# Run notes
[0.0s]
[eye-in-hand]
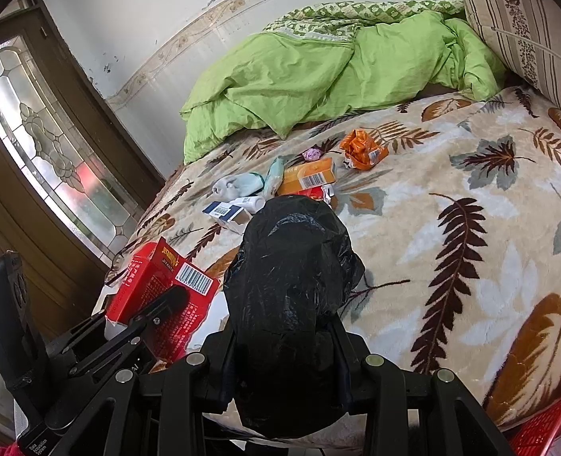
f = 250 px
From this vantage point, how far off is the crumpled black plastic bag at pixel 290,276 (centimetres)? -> Looks like 9.3 centimeters.
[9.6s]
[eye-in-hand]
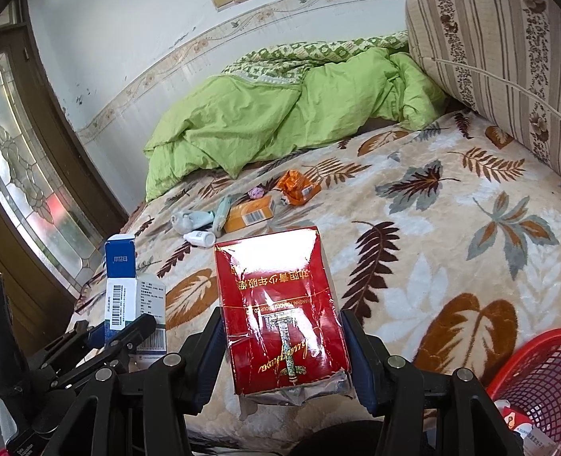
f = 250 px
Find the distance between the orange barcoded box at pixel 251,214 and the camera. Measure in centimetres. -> Depth: 45.5 centimeters.
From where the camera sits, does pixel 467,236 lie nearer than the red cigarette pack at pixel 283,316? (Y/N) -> N
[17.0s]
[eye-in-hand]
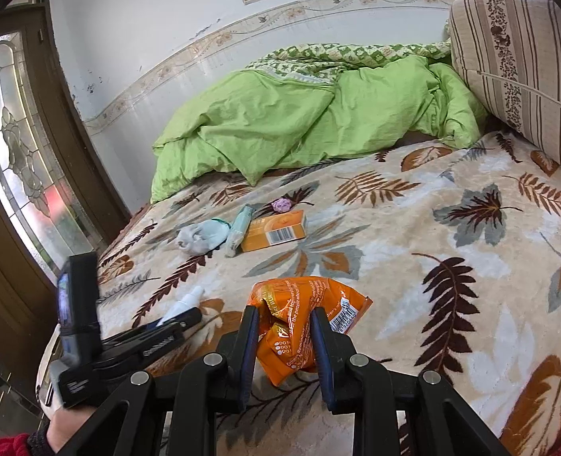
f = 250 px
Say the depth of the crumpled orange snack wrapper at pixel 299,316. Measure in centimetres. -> Estimated at 11.9 centimeters.
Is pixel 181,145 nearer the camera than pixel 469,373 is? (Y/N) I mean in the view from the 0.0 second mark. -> N
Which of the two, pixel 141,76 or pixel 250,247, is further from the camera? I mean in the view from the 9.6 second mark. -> Pixel 141,76 lies farther out.
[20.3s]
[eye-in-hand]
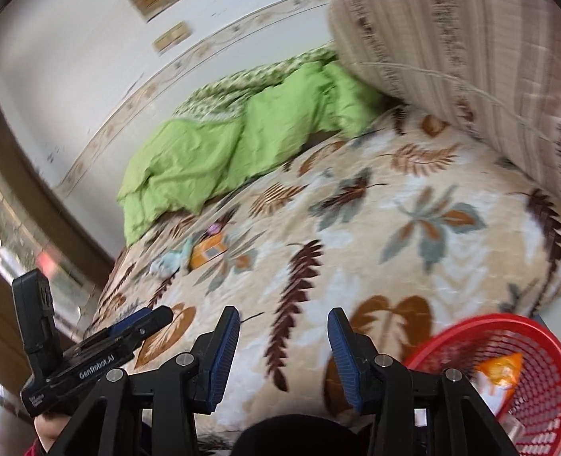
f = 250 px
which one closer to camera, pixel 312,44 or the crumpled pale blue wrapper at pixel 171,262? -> That's the crumpled pale blue wrapper at pixel 171,262.
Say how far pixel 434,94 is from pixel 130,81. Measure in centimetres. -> roughly 118.1 centimeters
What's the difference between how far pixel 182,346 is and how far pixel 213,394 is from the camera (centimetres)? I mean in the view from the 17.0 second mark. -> That's about 18.2 centimeters.
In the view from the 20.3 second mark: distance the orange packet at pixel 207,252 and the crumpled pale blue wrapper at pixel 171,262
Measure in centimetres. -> The distance is about 12.2 centimeters.
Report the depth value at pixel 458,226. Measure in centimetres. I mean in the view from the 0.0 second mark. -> 21.4 centimeters from the camera.
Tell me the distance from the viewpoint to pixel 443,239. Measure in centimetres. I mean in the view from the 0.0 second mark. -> Looks like 21.3 centimeters.
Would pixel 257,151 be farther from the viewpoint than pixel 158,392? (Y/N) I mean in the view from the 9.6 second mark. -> Y
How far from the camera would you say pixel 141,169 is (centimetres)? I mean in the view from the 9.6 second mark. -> About 114.3 centimeters from the camera.
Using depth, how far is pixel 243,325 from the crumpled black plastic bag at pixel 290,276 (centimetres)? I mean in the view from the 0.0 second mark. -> ~2.6 centimeters
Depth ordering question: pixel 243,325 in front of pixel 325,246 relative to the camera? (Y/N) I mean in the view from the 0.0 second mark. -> Y
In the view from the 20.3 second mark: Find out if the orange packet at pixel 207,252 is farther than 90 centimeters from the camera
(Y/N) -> N
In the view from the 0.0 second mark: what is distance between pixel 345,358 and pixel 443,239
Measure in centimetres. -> 20.3 centimeters or so.
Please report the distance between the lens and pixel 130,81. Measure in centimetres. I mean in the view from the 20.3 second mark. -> Estimated at 82.6 centimeters.
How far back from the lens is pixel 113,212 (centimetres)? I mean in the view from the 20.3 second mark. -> That's 116.8 centimeters.
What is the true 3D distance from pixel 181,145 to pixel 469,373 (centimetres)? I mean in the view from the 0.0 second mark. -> Just about 137.2 centimeters.
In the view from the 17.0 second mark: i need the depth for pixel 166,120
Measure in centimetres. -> It's roughly 94.8 centimeters from the lens.
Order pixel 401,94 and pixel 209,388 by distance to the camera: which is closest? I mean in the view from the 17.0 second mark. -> It's pixel 209,388.
